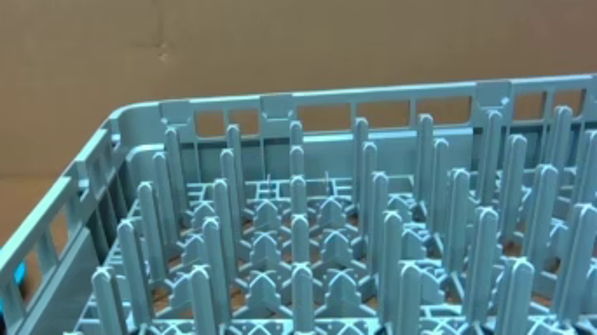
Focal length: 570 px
Where along the depth axis is the surface at column 28, row 14, counting from the camera? A rough figure will do.
The z-distance from the camera to the surface at column 28, row 14 is 555 millimetres.
Where along the depth axis is the surface at column 349, row 201, counting from the camera? A rough figure will do.
The z-distance from the camera to the surface at column 349, row 201 is 512 millimetres.
Where along the depth axis is the surface at column 53, row 332, counting from the camera? A rough figure will do.
The z-distance from the camera to the surface at column 53, row 332 is 323 millimetres.
Where along the depth axis is the surface at column 191, row 109, counting from the camera? A rough figure will do.
The z-distance from the camera to the surface at column 191, row 109 is 508 millimetres.
